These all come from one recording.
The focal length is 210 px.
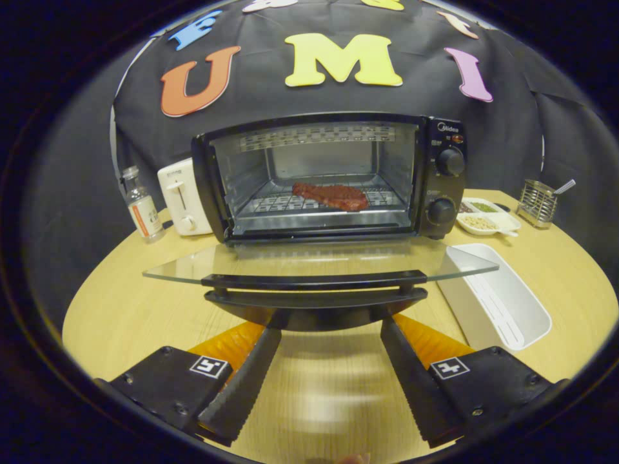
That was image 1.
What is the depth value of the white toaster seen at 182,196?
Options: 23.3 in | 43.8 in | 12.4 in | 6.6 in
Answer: 12.4 in
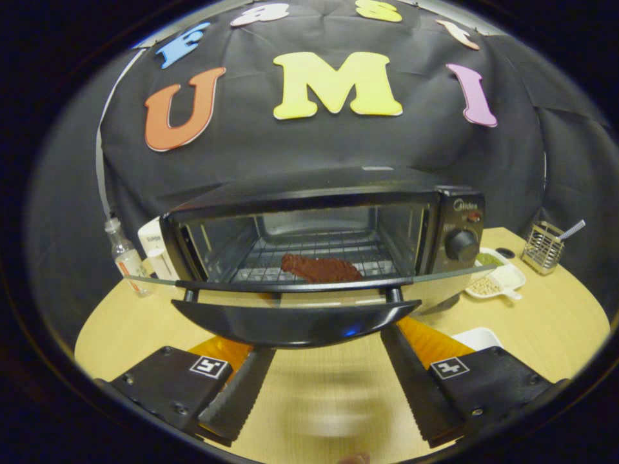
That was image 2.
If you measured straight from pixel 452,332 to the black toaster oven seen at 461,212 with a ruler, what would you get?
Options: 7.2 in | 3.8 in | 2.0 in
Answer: 7.2 in
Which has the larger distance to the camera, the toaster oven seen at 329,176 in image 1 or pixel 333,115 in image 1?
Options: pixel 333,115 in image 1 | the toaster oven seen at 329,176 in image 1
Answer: the toaster oven seen at 329,176 in image 1
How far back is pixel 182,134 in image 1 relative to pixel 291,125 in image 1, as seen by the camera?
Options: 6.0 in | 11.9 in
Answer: 11.9 in
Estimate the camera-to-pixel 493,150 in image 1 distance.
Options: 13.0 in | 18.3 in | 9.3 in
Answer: 18.3 in
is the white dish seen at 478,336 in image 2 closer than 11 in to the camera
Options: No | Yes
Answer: Yes
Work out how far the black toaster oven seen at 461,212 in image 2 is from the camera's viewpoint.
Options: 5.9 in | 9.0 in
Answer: 5.9 in
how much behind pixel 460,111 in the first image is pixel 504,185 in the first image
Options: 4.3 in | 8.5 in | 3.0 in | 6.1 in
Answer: 4.3 in
